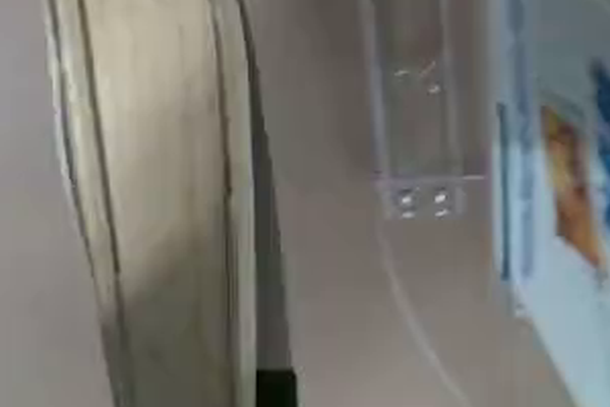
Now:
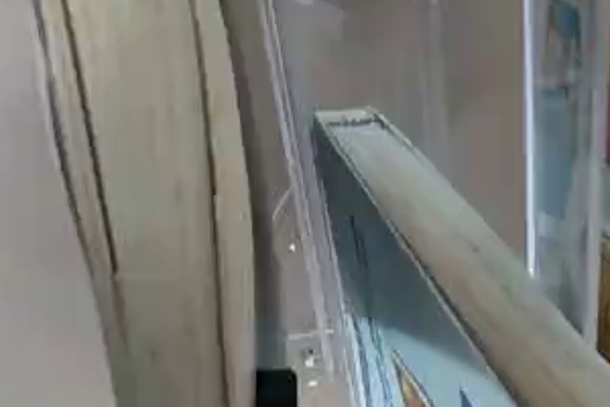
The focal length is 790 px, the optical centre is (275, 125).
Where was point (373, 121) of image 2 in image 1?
out of view
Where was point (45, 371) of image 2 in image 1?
hidden
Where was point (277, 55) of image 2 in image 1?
out of view
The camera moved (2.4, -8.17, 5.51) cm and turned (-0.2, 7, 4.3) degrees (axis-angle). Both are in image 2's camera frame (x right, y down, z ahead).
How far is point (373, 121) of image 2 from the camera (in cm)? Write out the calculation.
Same point in image 1: out of view, so can't triangulate
Depth by eye ≈ 24.2 cm
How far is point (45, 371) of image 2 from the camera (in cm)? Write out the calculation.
Same point in image 1: hidden, so can't triangulate
Depth by eye ≈ 42.3 cm
